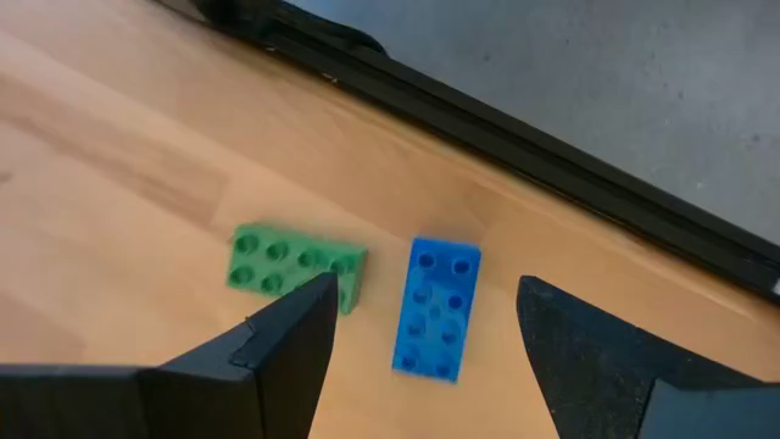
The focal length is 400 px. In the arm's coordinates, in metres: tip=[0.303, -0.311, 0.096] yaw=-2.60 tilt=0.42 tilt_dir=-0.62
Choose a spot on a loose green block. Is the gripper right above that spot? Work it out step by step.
Loose green block: at (296, 264)
Spot straight below the gripper: (446, 267)
Offset right in the image ≈ -0.081 m
Offset up in the image ≈ 0.001 m
Image right, in the arm's axes = (cos(yaw), sin(yaw)) = (cos(-2.60), sin(-2.60)) = (-0.857, -0.516)
Image up, in the arm's axes = (-sin(yaw), cos(yaw)) = (0.516, -0.857)
Move = offset right × image right + offset up × image up = -0.081 × (-0.857, -0.516) + 0.001 × (0.516, -0.857) = (0.070, 0.041) m
New position = tip + move = (0.303, -0.311) + (0.070, 0.041) = (0.373, -0.270) m
Distance to move = √(0.070² + 0.041²) = 0.081 m
Lined up (within 0.02 m)? 0.081 ≥ 0.02, so no
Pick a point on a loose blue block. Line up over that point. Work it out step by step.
Loose blue block: at (435, 306)
Spot straight below the gripper: (446, 267)
Offset right in the image ≈ -0.006 m
Offset up in the image ≈ -0.020 m
Image right, in the arm's axes = (cos(yaw), sin(yaw)) = (cos(-2.60), sin(-2.60)) = (-0.857, -0.516)
Image up, in the arm's axes = (-sin(yaw), cos(yaw)) = (0.516, -0.857)
Move = offset right × image right + offset up × image up = -0.006 × (-0.857, -0.516) + (-0.020) × (0.516, -0.857) = (-0.005, 0.020) m
New position = tip + move = (0.303, -0.311) + (-0.005, 0.020) = (0.298, -0.291) m
Distance to move = √((-0.005)² + 0.020²) = 0.021 m
Lined up before moving (within 0.02 m)? 0.021 ≥ 0.02, so no
